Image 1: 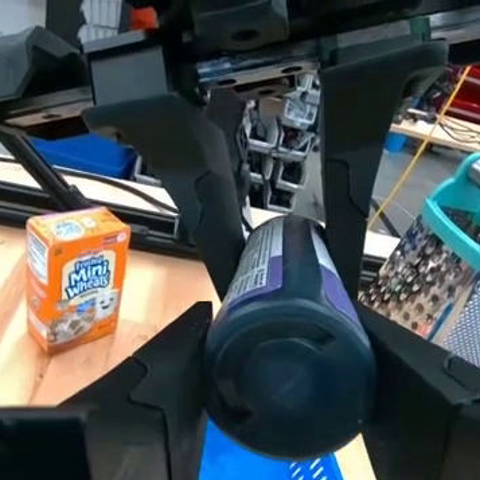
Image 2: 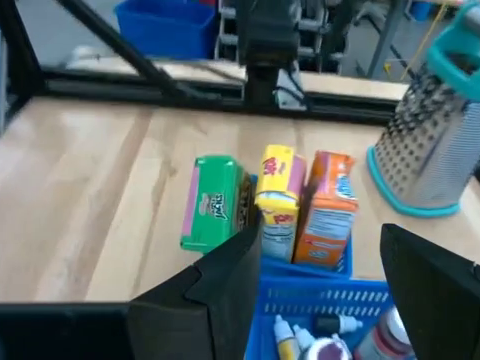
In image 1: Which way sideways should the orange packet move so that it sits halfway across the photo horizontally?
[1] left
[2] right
2
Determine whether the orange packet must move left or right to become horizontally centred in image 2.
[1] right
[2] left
2
